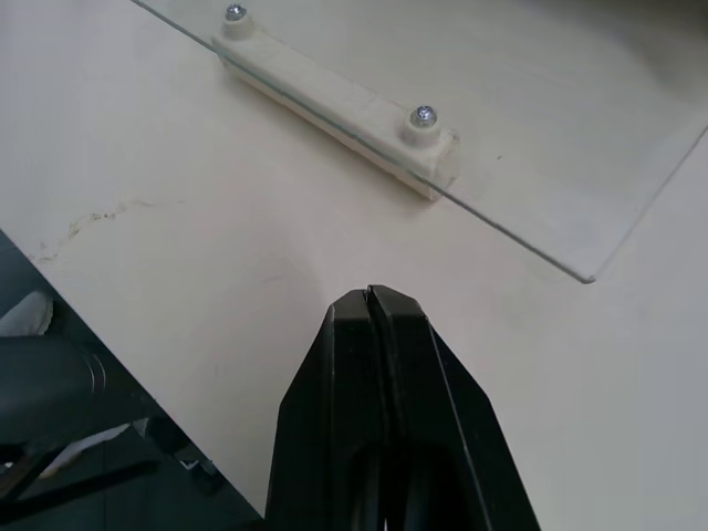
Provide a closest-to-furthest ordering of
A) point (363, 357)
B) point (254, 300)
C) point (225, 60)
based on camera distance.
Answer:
point (363, 357), point (254, 300), point (225, 60)

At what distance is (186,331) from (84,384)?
28.4 cm

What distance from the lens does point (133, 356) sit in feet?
0.528

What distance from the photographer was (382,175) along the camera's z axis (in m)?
0.172

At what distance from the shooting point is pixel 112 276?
18.3 cm

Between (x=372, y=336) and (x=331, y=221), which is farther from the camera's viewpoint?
(x=331, y=221)

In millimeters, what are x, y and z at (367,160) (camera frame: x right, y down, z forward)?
(8, -41, 177)

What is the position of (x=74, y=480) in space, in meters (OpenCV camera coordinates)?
(-0.529, 0.422, 0.838)

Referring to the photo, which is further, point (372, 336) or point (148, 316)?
point (148, 316)

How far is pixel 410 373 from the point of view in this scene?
6.4 centimetres

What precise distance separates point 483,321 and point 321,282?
2.25 inches

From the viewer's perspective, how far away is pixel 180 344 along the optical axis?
0.160m

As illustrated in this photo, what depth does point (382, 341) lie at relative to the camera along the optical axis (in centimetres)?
7.1

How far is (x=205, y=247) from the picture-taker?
0.586 ft

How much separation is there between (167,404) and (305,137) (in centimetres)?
11.9

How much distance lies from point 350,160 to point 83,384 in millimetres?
336

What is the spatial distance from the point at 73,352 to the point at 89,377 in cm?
2.8

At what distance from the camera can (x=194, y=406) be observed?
0.480 feet

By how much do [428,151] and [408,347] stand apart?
0.100 m

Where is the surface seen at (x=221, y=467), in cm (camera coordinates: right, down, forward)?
(-3.9, 6.3, 13.5)

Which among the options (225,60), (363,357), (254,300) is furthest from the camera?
(225,60)

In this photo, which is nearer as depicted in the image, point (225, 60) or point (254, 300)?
point (254, 300)

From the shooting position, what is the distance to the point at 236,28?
192 millimetres
